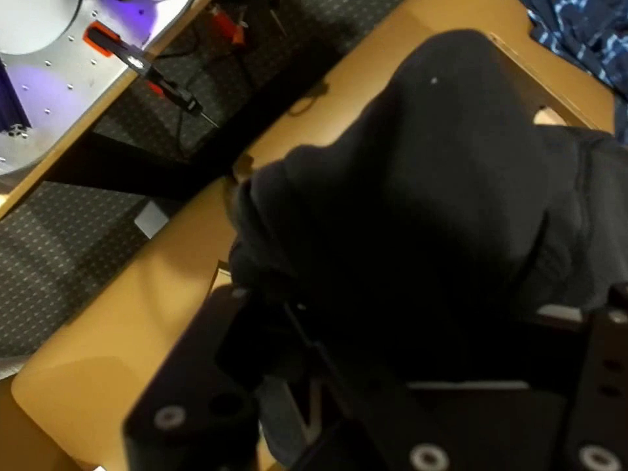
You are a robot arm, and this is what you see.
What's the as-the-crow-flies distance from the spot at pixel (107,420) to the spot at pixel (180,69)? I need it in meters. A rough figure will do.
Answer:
0.91 meters
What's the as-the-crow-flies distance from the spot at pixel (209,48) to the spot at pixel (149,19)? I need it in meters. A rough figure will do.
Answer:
0.80 meters
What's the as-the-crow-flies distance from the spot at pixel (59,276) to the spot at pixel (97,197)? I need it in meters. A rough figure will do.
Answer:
0.25 meters
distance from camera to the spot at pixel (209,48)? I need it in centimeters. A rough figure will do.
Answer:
130 centimeters
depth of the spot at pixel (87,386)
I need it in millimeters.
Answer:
864 millimeters
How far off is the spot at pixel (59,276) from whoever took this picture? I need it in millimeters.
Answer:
1371 millimeters
